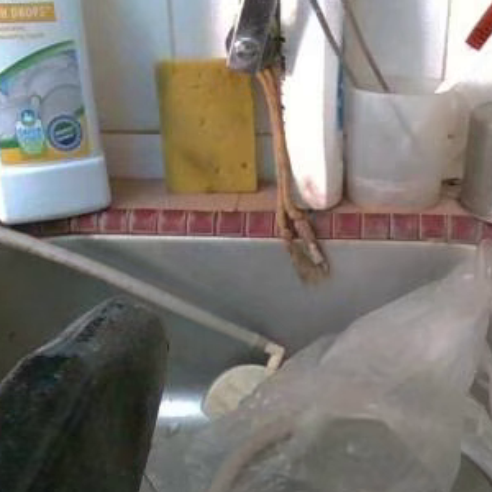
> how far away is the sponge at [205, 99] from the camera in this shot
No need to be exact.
It's 44 cm away.
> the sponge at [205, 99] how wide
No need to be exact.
Something like 6 cm.
